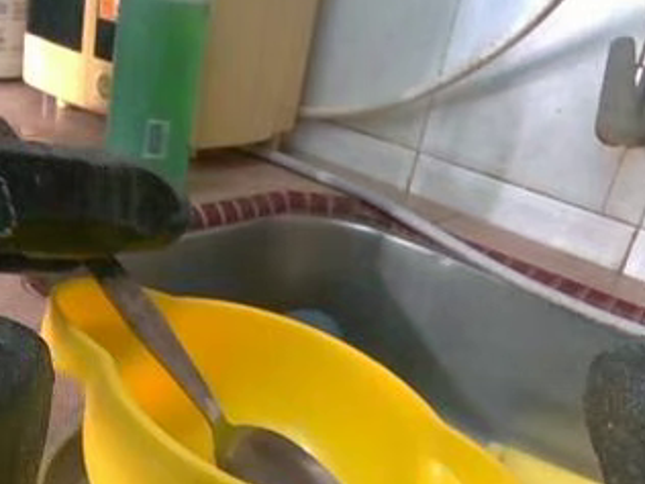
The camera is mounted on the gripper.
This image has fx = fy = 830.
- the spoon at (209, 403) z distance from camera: 25.8 cm
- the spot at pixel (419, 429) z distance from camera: 26.5 cm
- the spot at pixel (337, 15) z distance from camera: 76.3 cm
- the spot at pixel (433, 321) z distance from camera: 64.9 cm
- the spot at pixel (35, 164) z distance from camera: 19.3 cm
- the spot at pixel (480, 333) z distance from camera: 62.8 cm
